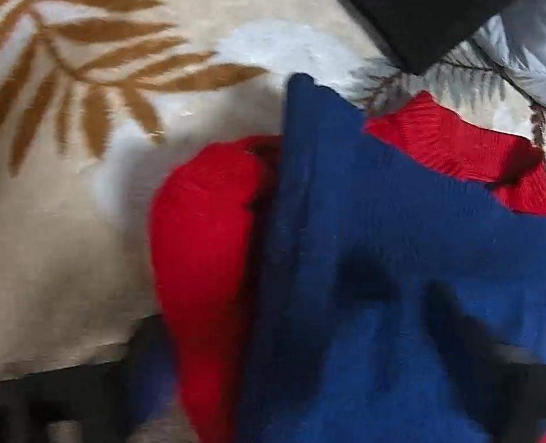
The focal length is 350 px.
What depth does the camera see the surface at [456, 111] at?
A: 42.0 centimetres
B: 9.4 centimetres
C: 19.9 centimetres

C: 19.9 centimetres

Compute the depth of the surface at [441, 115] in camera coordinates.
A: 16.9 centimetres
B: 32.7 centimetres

A: 16.9 centimetres

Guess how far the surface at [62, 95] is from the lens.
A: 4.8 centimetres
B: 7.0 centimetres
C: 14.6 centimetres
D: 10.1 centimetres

D: 10.1 centimetres

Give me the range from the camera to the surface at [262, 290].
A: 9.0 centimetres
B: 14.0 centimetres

A: 9.0 centimetres

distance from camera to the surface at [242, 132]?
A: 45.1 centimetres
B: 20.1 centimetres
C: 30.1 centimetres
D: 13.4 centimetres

D: 13.4 centimetres

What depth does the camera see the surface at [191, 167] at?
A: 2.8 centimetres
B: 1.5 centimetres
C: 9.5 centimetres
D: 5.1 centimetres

C: 9.5 centimetres

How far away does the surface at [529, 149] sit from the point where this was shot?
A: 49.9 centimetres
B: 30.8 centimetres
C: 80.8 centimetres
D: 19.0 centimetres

D: 19.0 centimetres

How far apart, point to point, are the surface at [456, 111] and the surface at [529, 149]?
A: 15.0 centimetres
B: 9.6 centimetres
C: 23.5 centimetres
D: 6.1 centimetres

D: 6.1 centimetres

